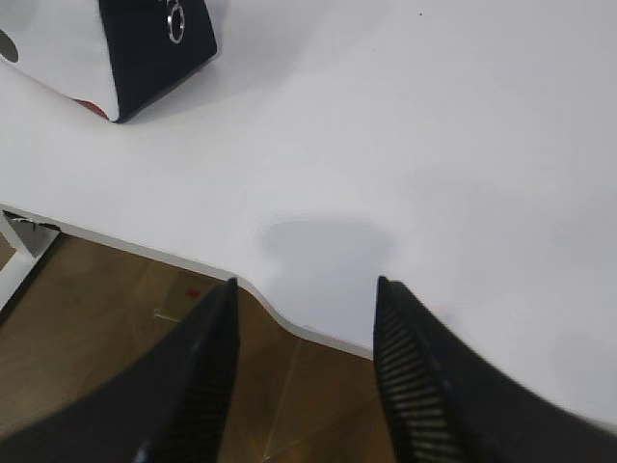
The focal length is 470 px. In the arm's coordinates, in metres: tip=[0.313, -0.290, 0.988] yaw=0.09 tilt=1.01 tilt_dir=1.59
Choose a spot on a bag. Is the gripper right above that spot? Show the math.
Bag: at (112, 55)
Where the gripper would land: (264, 434)
Offset right in the picture ≈ -0.128 m
Offset up in the picture ≈ 0.259 m
Picture right, in the arm's axes = (cos(yaw), sin(yaw)) = (cos(0.09), sin(0.09)) = (0.996, 0.090)
Picture up, in the arm's axes = (-sin(yaw), cos(yaw)) = (-0.090, 0.996)
Move = offset right * picture right + offset up * picture up = -0.128 * (0.996, 0.090) + 0.259 * (-0.090, 0.996) = (-0.151, 0.246) m
New position = tip + move = (0.313, -0.290) + (-0.151, 0.246) = (0.162, -0.044) m
Length of the move = sqrt((-0.151)^2 + 0.246^2) = 0.289 m
Lined up (within 0.02 m)? 0.289 >= 0.02, so no
